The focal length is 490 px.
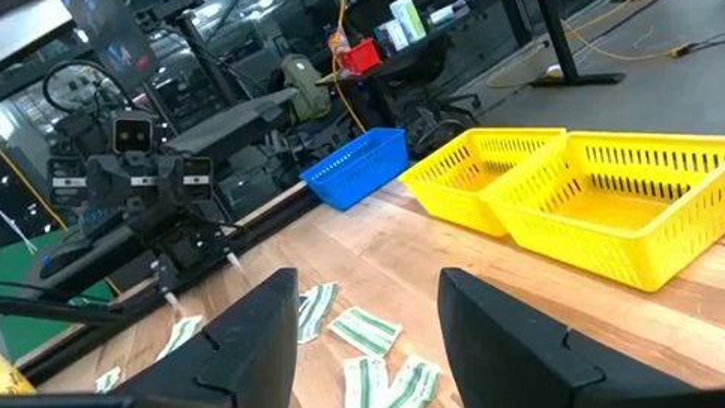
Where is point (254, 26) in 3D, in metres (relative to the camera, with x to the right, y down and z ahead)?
(-0.715, -1.170, 3.148)

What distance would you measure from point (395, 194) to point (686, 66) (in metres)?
2.657

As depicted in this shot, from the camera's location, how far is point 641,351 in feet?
0.942

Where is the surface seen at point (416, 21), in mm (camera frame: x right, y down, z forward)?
(252, -868, 2332)

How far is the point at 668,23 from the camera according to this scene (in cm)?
324.5

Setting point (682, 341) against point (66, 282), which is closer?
point (682, 341)

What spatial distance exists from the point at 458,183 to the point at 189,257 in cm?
41.3

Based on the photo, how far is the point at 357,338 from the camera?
0.419 meters

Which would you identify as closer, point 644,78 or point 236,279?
point 236,279

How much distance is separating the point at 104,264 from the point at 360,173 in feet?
2.328

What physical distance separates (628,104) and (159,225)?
257.7 cm

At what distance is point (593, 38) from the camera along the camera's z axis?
3.655m

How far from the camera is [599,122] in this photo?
2556 millimetres

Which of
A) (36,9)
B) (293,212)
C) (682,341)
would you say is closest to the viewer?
(682,341)

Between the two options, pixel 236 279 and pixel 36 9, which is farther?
pixel 36 9

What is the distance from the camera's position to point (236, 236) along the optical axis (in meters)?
0.786

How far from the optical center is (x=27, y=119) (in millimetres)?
2817

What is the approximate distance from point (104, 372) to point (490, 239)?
0.498 m

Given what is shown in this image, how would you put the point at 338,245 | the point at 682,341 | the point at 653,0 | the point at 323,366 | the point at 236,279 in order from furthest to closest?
1. the point at 653,0
2. the point at 236,279
3. the point at 338,245
4. the point at 323,366
5. the point at 682,341

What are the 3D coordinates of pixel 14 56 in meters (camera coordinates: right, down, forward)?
(-2.050, -0.871, 2.698)

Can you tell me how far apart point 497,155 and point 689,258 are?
25.1cm

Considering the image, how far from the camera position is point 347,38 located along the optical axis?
2559 mm

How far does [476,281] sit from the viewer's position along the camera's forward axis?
0.098 meters
